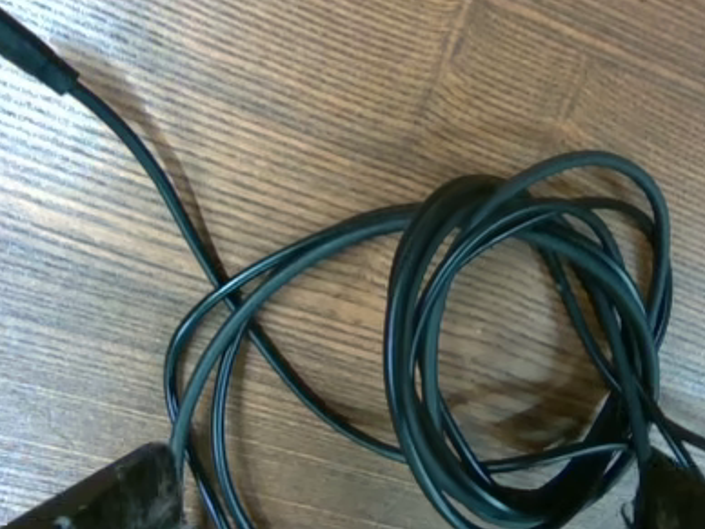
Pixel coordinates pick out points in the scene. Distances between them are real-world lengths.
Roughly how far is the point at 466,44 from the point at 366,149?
1.54 inches

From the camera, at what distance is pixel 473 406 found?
171 mm

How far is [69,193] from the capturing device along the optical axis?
0.15 m

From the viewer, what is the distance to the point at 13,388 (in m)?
0.16

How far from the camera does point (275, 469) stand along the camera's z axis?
6.65 inches

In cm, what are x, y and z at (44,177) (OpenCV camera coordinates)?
(-7.5, -2.1, 15.4)

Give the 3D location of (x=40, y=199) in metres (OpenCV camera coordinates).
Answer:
(-0.077, -0.016, 0.154)

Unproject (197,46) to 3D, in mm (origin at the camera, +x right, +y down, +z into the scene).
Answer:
(-38, -54, 152)

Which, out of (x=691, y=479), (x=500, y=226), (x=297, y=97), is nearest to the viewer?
(x=691, y=479)

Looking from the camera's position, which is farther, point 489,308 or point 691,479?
point 489,308

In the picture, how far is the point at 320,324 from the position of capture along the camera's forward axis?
16.4 centimetres

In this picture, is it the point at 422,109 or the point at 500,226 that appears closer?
the point at 500,226

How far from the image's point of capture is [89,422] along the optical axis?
163 millimetres

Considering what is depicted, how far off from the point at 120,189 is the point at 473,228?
3.50 inches

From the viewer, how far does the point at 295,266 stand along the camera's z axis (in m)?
0.15

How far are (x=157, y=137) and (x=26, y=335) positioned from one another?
0.06 metres

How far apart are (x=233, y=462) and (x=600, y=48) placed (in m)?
0.15

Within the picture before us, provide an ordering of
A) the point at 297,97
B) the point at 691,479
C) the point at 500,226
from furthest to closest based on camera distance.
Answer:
the point at 297,97 > the point at 500,226 > the point at 691,479

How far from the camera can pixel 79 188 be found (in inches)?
6.09

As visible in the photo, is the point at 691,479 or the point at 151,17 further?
the point at 151,17

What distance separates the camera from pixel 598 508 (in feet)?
0.59

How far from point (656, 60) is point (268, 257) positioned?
0.12m

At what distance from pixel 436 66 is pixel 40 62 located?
0.09m
